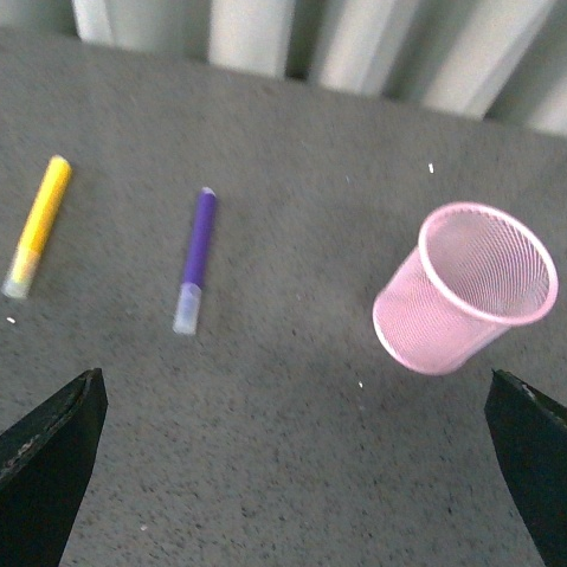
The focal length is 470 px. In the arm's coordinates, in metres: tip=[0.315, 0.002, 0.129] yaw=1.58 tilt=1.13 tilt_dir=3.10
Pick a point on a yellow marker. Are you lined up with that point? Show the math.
Yellow marker: at (15, 288)
Where the gripper would land, going straight down: (215, 529)
Gap right in the picture: about -0.151 m
Gap up in the picture: about 0.150 m
Picture right, in the arm's axes = (cos(yaw), sin(yaw)) = (cos(1.58), sin(1.58)) = (-0.009, 1.000)
Picture up, in the arm's axes = (-sin(yaw), cos(yaw)) = (-1.000, -0.009)
Move = gap right * picture right + gap up * picture up = -0.151 * (-0.009, 1.000) + 0.150 * (-1.000, -0.009) = (-0.149, -0.152) m
Target = tip + move = (0.315, 0.002) + (-0.149, -0.152) = (0.166, -0.150) m
Distance to move = sqrt((-0.149)^2 + (-0.152)^2) = 0.213 m
Lined up (within 0.02 m)? 0.213 >= 0.02, so no
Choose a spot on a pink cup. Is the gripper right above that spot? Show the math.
Pink cup: at (476, 279)
Where the gripper would land, going straight down: (215, 529)
Gap right in the picture: about 0.172 m
Gap up in the picture: about 0.155 m
Picture right, in the arm's axes = (cos(yaw), sin(yaw)) = (cos(1.58), sin(1.58)) = (-0.009, 1.000)
Picture up, in the arm's axes = (-sin(yaw), cos(yaw)) = (-1.000, -0.009)
Move = gap right * picture right + gap up * picture up = 0.172 * (-0.009, 1.000) + 0.155 * (-1.000, -0.009) = (-0.157, 0.171) m
Target = tip + move = (0.315, 0.002) + (-0.157, 0.171) = (0.158, 0.173) m
Distance to move = sqrt((-0.157)^2 + 0.171^2) = 0.232 m
Lined up (within 0.02 m)? 0.232 >= 0.02, so no
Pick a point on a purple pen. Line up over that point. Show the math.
Purple pen: at (189, 301)
Where the gripper would land, going straight down: (215, 529)
Gap right in the picture: about -0.027 m
Gap up in the picture: about 0.150 m
Picture right, in the arm's axes = (cos(yaw), sin(yaw)) = (cos(1.58), sin(1.58)) = (-0.009, 1.000)
Picture up, in the arm's axes = (-sin(yaw), cos(yaw)) = (-1.000, -0.009)
Move = gap right * picture right + gap up * picture up = -0.027 * (-0.009, 1.000) + 0.150 * (-1.000, -0.009) = (-0.150, -0.028) m
Target = tip + move = (0.315, 0.002) + (-0.150, -0.028) = (0.165, -0.026) m
Distance to move = sqrt((-0.150)^2 + (-0.028)^2) = 0.153 m
Lined up before moving (within 0.02 m)? 0.153 >= 0.02, so no
